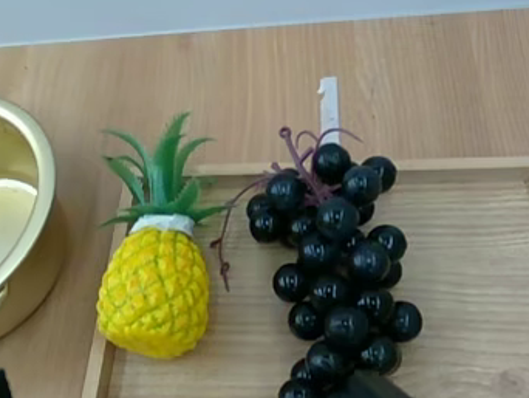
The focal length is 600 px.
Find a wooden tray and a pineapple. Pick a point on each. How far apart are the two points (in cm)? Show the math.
Wooden tray: at (506, 360), depth ≈ 30.9 cm
Pineapple: at (152, 305), depth ≈ 29.0 cm
Difference across the image ≈ 18.3 cm
Depth difference = 30.9 - 29.0 = 1.9 cm
Distance = √(difference across the image² + depth difference²) = √(18.3² + 1.9²) = 18.4 cm
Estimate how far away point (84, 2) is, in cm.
45.4
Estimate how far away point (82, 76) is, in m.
0.47
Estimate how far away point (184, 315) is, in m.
0.30
